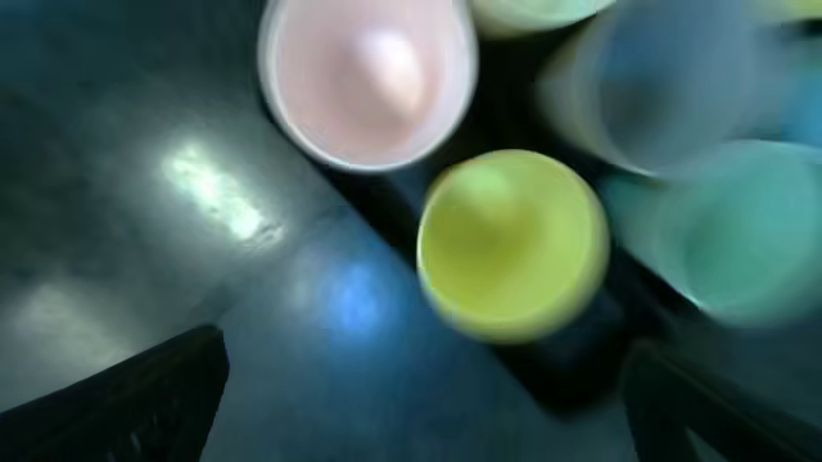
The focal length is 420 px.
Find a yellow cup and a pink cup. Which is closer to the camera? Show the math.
Yellow cup: at (492, 289), depth: about 19.1 cm
Pink cup: at (369, 59), depth: about 22.8 cm
Compare the depths: 19.1 < 22.8
Closer: yellow cup
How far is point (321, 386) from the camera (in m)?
0.284
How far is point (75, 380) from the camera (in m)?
0.270
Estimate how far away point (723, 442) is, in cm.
6.7
